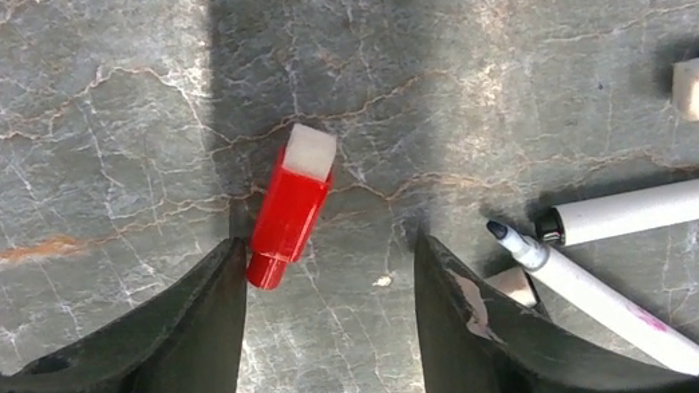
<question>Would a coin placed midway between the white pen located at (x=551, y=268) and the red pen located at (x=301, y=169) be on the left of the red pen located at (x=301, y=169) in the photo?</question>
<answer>no</answer>
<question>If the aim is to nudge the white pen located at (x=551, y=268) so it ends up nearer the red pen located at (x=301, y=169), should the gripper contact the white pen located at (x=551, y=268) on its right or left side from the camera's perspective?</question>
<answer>right</answer>
